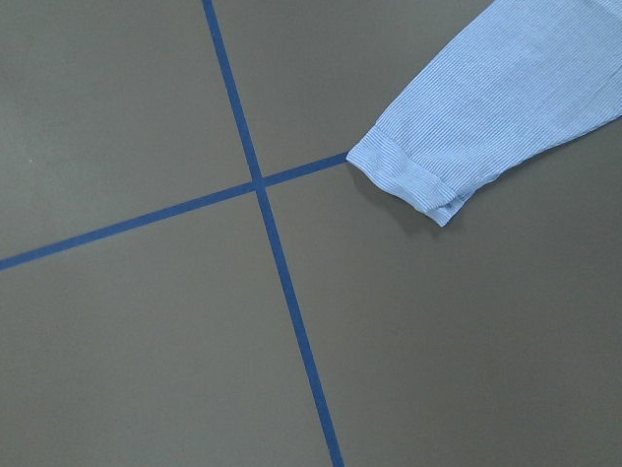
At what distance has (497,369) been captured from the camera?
1.365ft

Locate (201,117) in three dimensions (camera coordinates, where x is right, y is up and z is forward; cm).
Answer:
(-11.0, 11.6, 46.0)

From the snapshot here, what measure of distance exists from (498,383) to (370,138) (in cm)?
25.7

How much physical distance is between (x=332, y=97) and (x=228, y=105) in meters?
0.104

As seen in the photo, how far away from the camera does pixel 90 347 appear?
0.440 m

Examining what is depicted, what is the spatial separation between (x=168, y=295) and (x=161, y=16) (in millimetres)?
287

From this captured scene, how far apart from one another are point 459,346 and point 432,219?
0.120 meters

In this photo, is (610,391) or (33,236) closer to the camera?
(610,391)

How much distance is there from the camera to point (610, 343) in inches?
16.26

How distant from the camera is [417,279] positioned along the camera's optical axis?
43.0 cm

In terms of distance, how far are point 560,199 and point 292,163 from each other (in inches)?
10.11

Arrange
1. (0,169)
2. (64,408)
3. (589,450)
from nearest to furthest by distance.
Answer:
(589,450) → (64,408) → (0,169)

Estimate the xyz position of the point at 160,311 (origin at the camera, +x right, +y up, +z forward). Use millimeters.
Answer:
(-144, -75, 440)

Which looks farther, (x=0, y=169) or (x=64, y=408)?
(x=0, y=169)

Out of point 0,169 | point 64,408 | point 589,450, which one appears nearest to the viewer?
point 589,450

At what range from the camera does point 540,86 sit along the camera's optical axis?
0.445 metres

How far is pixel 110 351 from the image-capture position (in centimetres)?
43.8

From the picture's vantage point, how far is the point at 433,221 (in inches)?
17.17

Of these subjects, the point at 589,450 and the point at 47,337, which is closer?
the point at 589,450

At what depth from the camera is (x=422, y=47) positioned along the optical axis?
17.97 inches

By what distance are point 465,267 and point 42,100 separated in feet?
1.494

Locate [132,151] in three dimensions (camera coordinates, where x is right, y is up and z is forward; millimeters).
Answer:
(-179, 82, 460)

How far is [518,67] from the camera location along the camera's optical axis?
0.447m
